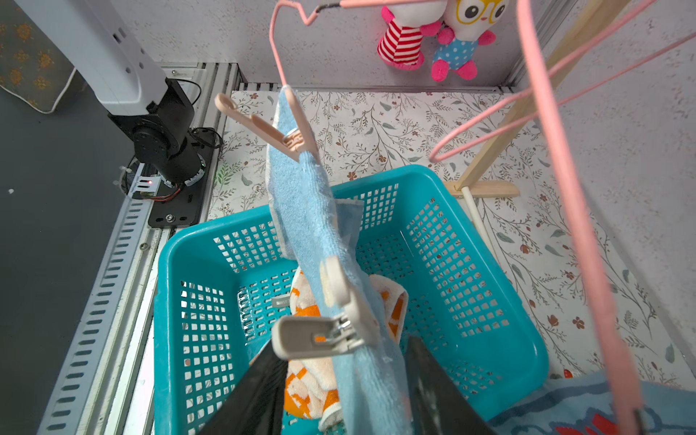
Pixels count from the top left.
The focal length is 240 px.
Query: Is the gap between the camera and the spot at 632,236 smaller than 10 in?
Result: no
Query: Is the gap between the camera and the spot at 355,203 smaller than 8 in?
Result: no
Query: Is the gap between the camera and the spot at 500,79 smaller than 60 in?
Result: yes
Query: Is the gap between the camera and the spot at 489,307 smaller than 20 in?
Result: yes
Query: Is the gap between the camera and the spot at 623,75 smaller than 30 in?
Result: yes
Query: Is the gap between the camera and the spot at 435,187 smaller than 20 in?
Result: yes
